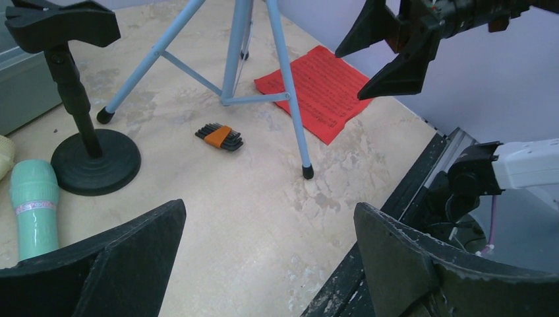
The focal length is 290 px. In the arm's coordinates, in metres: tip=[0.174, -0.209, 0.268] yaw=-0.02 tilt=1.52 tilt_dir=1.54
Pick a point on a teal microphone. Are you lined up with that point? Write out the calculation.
Teal microphone: pixel (33, 184)
Where the gripper would land, going straight down: (219, 310)
Gap right in the picture ≈ -0.235 m
Gap up in the picture ≈ 0.110 m
Picture right, in the arm's axes = (cos(yaw), sin(yaw)) = (cos(-0.02), sin(-0.02)) = (1.000, -0.020)
Picture up, in the arm's axes = (-sin(yaw), cos(yaw)) = (0.020, 1.000)
Move = gap right × picture right + gap up × picture up = -0.235 × (1.000, -0.020) + 0.110 × (0.020, 1.000) = (-0.233, 0.115) m
New position = tip + move = (0.174, -0.209) + (-0.233, 0.115) = (-0.059, -0.094) m
Distance to move = √((-0.233)² + 0.115²) = 0.260 m
Lined up (within 0.02 m)? 0.260 ≥ 0.02, so no
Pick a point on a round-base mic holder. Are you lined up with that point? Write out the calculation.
Round-base mic holder: pixel (89, 176)
Where the gripper would land, going straight down: (219, 310)
Gap right in the picture ≈ -0.195 m
Gap up in the picture ≈ 0.146 m
Picture right, in the arm's axes = (cos(yaw), sin(yaw)) = (cos(-0.02), sin(-0.02)) = (1.000, -0.020)
Picture up, in the arm's axes = (-sin(yaw), cos(yaw)) = (0.020, 1.000)
Move = gap right × picture right + gap up × picture up = -0.195 × (1.000, -0.020) + 0.146 × (0.020, 1.000) = (-0.192, 0.150) m
New position = tip + move = (0.174, -0.209) + (-0.192, 0.150) = (-0.018, -0.059) m
Distance to move = √((-0.192)² + 0.150²) = 0.244 m
Lined up (within 0.02 m)? 0.244 ≥ 0.02, so no
